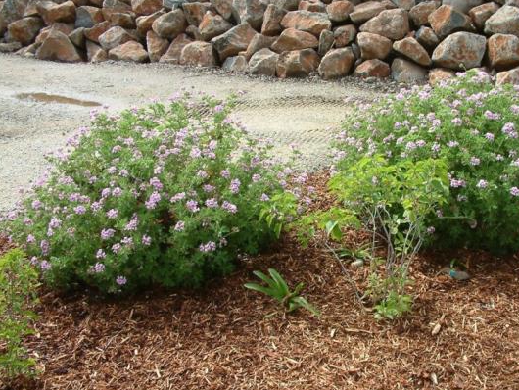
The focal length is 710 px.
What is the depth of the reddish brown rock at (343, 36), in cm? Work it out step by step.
Edge pixels: (333, 33), (356, 33)
Physical size ≈ 28.3 cm
Size in the image = 356 − 333 = 23 px
Distance from the camera = focal length × physical size / size in the image = 710 × 28.3 / 23 = 873.6 cm
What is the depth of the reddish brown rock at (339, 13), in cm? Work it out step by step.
Edge pixels: (326, 9), (353, 9)
Physical size ≈ 33.3 cm
Size in the image = 353 − 326 = 27 px
Distance from the camera = focal length × physical size / size in the image = 710 × 33.3 / 27 = 875.7 cm
